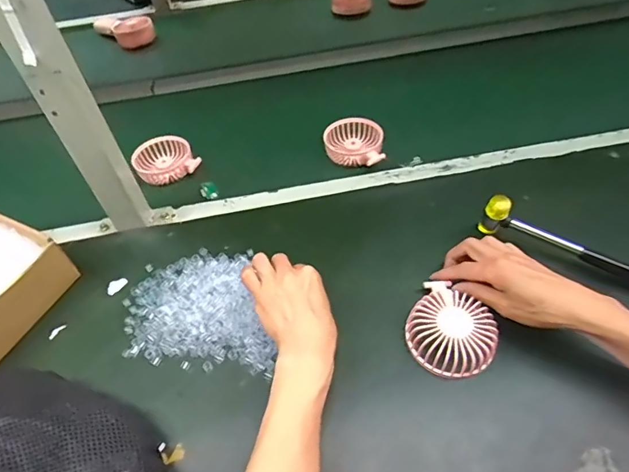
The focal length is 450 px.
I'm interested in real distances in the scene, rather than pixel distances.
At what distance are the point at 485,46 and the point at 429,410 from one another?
69.7cm

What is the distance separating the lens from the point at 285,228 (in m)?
0.578

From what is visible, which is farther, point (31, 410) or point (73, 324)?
point (73, 324)

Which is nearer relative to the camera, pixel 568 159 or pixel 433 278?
pixel 433 278

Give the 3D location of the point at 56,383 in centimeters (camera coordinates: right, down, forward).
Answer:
(-24.4, 14.0, 42.2)

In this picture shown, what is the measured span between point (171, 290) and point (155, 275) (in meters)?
0.035

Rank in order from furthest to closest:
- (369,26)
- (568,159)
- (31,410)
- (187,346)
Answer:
(369,26)
(568,159)
(187,346)
(31,410)

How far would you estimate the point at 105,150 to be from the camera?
516 millimetres

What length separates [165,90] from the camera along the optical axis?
891 mm

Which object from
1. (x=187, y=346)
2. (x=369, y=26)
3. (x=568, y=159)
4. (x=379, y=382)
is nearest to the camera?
(x=187, y=346)

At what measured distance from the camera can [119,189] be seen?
21.60 inches

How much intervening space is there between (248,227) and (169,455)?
277 mm

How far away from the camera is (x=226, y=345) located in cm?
47.4

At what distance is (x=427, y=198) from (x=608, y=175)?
0.248 meters

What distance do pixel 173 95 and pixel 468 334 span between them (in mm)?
746

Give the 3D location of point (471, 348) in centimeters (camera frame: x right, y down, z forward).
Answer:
(15.2, 10.9, 43.3)

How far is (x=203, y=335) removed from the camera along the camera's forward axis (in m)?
0.480

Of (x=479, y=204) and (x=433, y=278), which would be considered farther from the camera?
(x=479, y=204)

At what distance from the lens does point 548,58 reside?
0.889m

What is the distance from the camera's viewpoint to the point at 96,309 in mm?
521

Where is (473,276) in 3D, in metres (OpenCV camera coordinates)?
(0.163, 0.042, 0.461)

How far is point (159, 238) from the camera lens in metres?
0.578

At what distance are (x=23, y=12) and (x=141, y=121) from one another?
53.0 centimetres
